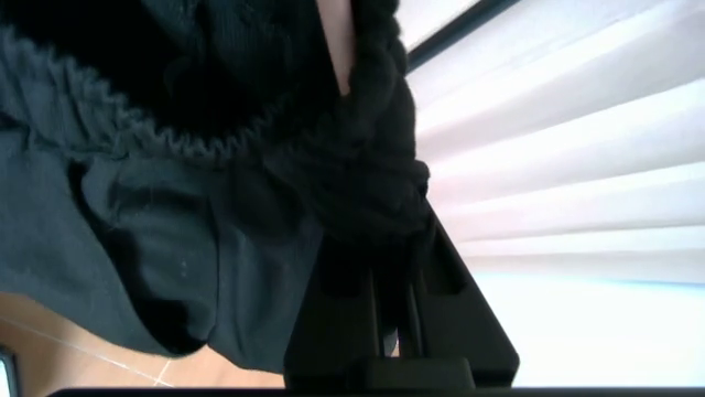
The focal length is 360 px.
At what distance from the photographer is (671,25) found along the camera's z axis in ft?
1.524

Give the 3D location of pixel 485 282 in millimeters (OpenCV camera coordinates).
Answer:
(545, 333, 1419)

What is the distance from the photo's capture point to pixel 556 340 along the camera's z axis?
1072mm

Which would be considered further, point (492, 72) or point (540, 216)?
point (540, 216)

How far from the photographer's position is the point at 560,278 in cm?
119.2

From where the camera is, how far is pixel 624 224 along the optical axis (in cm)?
83.4

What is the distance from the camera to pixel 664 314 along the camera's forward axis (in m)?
0.903

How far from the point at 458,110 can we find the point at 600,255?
62.2 cm

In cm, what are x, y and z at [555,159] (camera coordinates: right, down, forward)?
(44.6, -8.8, 76.1)

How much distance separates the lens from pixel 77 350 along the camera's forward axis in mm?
884

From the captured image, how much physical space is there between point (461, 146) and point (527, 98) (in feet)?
0.722

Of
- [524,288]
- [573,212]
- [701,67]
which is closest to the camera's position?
[701,67]

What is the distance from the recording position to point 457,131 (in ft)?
2.748

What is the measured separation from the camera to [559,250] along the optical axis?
107.5 centimetres

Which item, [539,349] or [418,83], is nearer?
[418,83]

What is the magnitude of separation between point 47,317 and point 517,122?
1.192m

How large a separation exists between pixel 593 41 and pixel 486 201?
0.553m

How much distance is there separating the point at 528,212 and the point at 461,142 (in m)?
0.305

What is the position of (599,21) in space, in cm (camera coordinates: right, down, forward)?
(35.9, -25.6, 50.0)

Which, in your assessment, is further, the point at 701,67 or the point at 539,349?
the point at 539,349

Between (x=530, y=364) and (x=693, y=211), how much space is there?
2.090 feet

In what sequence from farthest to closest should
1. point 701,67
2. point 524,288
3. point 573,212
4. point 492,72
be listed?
point 524,288
point 573,212
point 492,72
point 701,67

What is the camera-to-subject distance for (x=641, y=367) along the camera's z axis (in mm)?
880
